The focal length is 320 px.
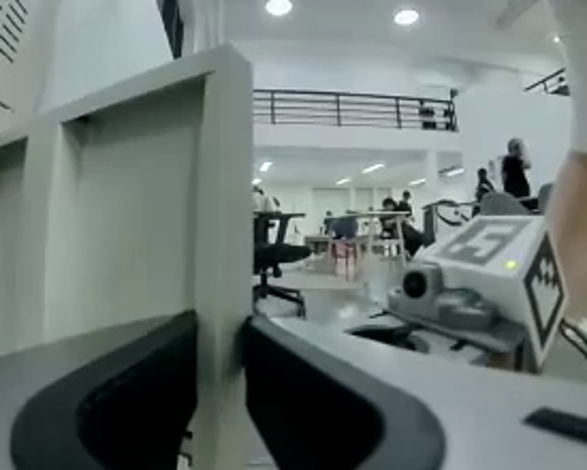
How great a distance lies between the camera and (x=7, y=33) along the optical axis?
0.562ft

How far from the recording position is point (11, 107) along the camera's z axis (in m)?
0.20

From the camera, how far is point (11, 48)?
18.2 centimetres

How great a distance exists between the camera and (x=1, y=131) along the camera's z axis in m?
0.20

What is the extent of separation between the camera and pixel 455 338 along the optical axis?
17.4 cm

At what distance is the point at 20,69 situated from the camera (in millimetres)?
203
